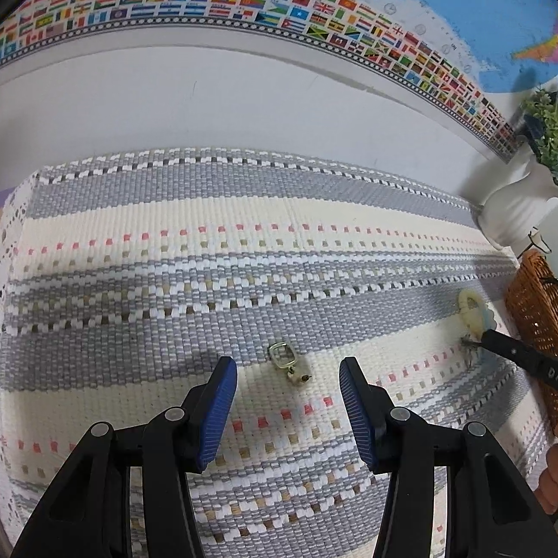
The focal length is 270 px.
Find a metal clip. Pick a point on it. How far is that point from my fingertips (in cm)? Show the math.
Where the fingertips would meet: at (290, 361), depth ≈ 13.1 cm
Metal clip: at (283, 355), depth ≈ 14.5 cm
Ahead = object depth − fingertip depth = 14.5 − 13.1 = 1.4 cm
Right of the fingertips ≈ -0.4 cm
Down from the fingertips ≈ 0.0 cm
Straight-line distance = √(ahead² + right² + down²) = √(1.4² + (-0.4)² + 0.0²) = 1.5 cm
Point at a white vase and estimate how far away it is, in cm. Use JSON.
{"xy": [504, 206], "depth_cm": 30.4}
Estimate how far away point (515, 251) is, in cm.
45.8
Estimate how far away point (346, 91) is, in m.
0.189
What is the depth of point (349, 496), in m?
0.111
